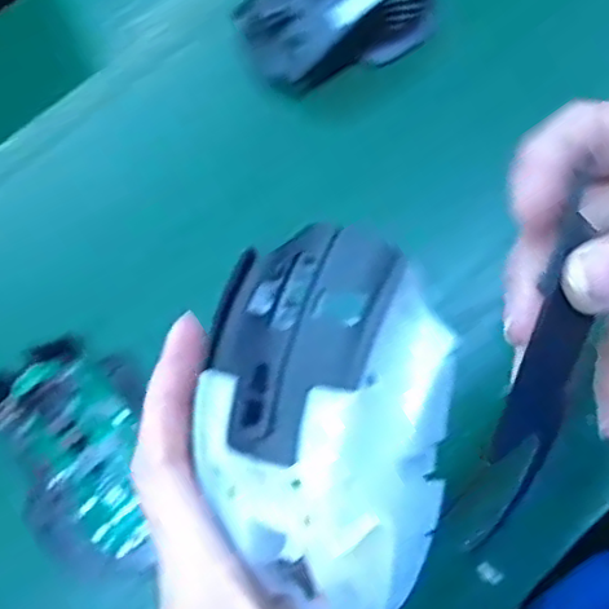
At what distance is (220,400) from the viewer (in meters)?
0.205

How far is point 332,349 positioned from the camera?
186mm

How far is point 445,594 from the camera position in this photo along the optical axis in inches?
12.84

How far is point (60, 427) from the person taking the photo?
0.355 meters

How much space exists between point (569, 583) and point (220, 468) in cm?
33.1

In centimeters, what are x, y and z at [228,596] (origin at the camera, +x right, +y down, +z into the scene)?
(-1.8, 7.5, 19.2)

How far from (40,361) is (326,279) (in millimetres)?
222

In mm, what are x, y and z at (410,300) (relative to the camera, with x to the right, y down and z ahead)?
(29, -1, 193)

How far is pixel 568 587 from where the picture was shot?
44.0 cm

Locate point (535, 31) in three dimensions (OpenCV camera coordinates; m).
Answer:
(0.187, -0.219, 0.562)

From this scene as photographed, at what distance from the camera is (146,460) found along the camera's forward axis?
8.30 inches

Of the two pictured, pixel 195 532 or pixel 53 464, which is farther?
pixel 53 464

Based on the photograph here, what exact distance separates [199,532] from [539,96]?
495 mm

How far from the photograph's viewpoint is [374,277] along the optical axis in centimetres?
19.2

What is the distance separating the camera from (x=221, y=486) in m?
0.206

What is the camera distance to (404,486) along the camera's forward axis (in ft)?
0.607

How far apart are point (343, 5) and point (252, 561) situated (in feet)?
0.940

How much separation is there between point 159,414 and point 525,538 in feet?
0.658

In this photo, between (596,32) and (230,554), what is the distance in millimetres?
495
